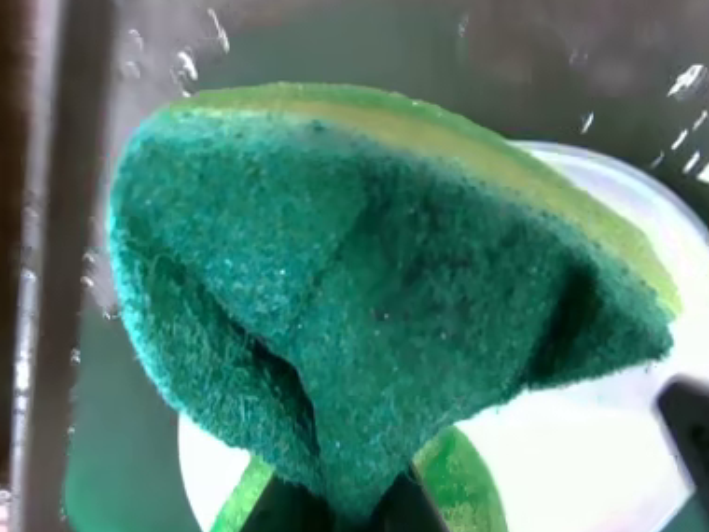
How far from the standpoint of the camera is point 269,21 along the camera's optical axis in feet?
0.533

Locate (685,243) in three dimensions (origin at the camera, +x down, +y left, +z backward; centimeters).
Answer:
(-0.7, -10.8, -19.8)

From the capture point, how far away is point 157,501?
0.695 ft

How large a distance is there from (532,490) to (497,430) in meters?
0.034

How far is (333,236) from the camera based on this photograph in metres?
0.065

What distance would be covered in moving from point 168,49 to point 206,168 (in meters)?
0.113

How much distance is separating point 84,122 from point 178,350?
11.7 cm

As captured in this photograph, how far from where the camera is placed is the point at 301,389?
0.073 metres

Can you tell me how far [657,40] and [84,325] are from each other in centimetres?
19.4

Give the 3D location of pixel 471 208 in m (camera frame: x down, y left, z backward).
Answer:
(-0.006, -0.012, -0.064)

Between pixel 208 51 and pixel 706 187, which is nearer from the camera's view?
pixel 208 51

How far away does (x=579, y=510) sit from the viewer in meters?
0.243

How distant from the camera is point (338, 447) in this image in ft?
0.233

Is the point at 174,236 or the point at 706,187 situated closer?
the point at 174,236

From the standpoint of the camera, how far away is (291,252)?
6.5 centimetres

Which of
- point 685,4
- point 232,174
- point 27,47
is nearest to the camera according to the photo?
point 232,174

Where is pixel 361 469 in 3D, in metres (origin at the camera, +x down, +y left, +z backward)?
(0.024, -0.001, -0.071)

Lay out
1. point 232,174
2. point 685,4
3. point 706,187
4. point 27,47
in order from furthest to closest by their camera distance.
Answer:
point 706,187, point 685,4, point 27,47, point 232,174

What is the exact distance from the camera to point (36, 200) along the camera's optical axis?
16.6 cm

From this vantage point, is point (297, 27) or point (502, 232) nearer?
point (502, 232)

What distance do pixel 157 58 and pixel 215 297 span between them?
0.380 feet

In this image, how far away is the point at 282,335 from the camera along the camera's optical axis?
69 millimetres
